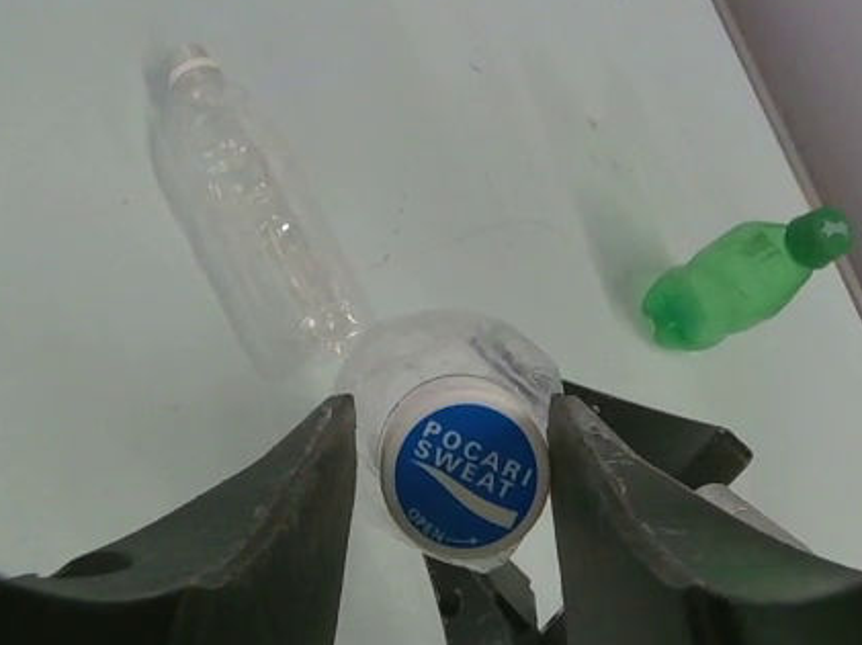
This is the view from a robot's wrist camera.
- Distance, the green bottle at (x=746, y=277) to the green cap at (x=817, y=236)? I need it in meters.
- Around 0.056 metres
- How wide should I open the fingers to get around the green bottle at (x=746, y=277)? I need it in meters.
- Around 0.057 metres
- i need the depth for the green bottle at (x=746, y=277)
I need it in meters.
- Around 0.485 metres
